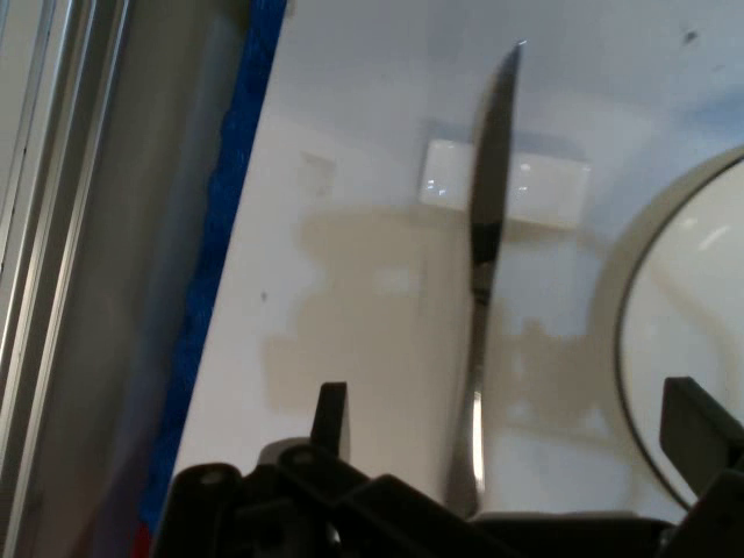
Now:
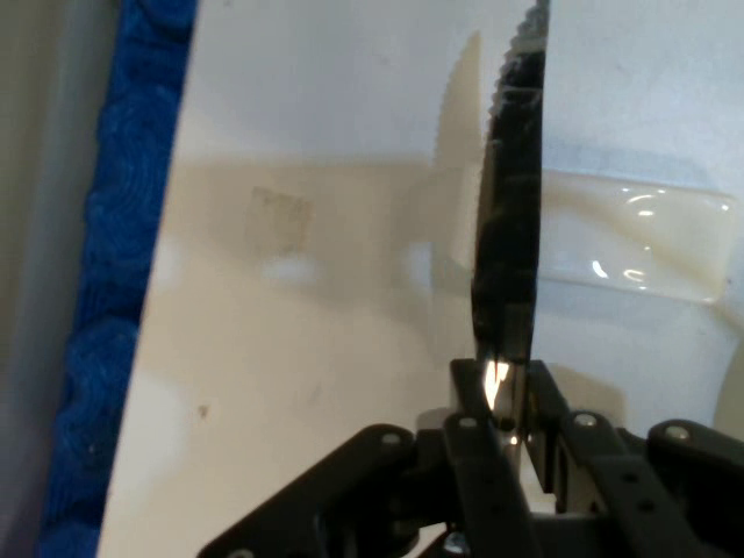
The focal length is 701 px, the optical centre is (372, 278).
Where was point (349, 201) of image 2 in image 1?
[359, 163]
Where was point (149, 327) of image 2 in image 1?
[234, 239]
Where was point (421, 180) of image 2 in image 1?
[404, 150]
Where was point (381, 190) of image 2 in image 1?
[379, 156]
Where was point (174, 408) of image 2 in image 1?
[246, 293]
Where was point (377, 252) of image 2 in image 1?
[375, 196]
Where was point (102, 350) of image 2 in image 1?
[213, 293]
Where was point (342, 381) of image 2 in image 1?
[350, 280]
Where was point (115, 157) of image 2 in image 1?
[231, 149]
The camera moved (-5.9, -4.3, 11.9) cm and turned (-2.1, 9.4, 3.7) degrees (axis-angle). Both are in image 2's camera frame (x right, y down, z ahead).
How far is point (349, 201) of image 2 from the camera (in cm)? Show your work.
Same point in image 1: (359, 163)
Lens distortion: small
With the camera's turn undone = (359, 163) rotated by (2.1, -9.4, -3.7) degrees = (234, 139)
Parallax in x = 234 - 349 = -115 px
Pixels from centre = 234 - 372 = -138 px
Depth = (focal length * move right - pixels from centre * move ahead) / parallax = (701 * (-5.9) - (-138) * 11.9) / (-115) = (-4135.9 - (-1642.2)) / (-115) = -2493.7 / (-115) = 21.7 cm
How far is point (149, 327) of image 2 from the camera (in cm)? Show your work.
Same point in image 1: (234, 239)
Lens distortion: small
With the camera's turn undone = (234, 239) rotated by (2.1, -9.4, -3.7) degrees = (106, 224)
Parallax in y = 224 - 327 = -103 px
Pixels from centre = 224 - 278 = -54 px
Depth = (focal length * move down - pixels from centre * move ahead) / parallax = (701 * (-4.3) - (-54) * 11.9) / (-103) = (-3014.3 - (-642.6)) / (-103) = -2371.7 / (-103) = 23.0 cm
